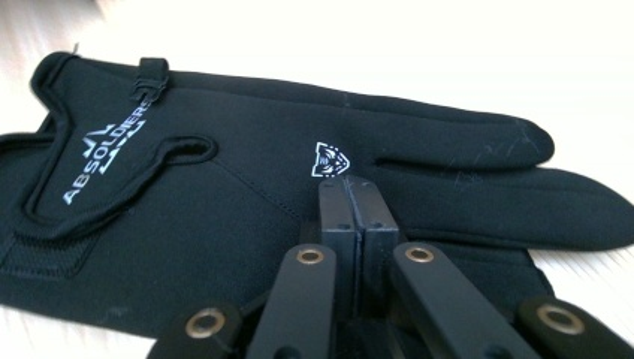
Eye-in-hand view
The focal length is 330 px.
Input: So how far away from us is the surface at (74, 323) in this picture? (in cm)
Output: 8.9 centimeters.
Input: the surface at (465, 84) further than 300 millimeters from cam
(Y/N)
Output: N.
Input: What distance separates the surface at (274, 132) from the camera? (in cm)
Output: 12.4 centimeters.
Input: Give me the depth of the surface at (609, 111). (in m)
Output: 0.140 meters.
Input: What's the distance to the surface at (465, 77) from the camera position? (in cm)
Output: 14.8 centimeters.
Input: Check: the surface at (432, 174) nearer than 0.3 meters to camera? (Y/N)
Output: Y.
